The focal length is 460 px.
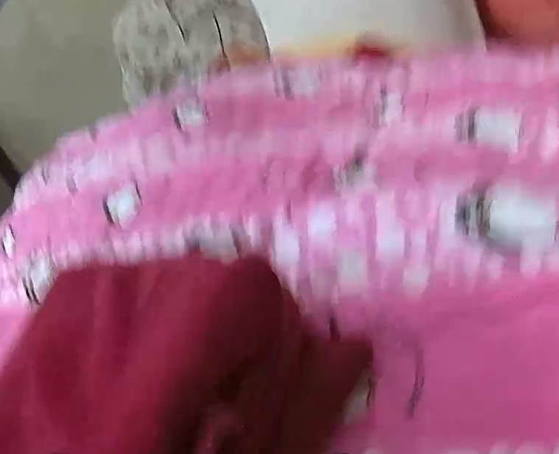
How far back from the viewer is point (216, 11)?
35.25 inches

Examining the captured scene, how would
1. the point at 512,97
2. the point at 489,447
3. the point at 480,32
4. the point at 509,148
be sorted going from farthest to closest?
the point at 480,32 > the point at 512,97 > the point at 509,148 > the point at 489,447

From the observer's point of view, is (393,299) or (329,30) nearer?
(393,299)

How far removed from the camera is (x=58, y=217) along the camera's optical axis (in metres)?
0.385

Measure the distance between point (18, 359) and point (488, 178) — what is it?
0.270 m

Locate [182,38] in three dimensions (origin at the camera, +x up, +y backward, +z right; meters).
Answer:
(0.423, -0.932, -0.189)

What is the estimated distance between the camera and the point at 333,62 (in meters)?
0.512

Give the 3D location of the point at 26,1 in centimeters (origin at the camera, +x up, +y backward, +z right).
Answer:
(81.7, -123.4, -76.5)

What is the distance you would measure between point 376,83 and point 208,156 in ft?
0.627

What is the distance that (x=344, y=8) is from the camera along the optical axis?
71.5 cm

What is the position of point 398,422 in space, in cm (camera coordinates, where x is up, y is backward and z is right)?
(-7.6, -17.0, 5.1)

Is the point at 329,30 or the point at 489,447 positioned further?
the point at 329,30

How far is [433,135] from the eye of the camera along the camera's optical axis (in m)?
0.311

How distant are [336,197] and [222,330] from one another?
14.1 cm

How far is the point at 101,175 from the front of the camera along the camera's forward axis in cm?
41.1

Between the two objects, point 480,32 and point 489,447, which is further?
point 480,32

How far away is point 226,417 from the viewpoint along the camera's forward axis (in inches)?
5.29

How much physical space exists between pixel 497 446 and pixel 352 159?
21.0cm

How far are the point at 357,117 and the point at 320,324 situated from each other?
22.7 cm

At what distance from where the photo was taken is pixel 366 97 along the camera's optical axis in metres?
0.420

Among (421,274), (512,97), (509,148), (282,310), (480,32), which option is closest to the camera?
(282,310)

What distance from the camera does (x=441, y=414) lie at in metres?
0.163

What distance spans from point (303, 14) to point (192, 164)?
53.4 cm
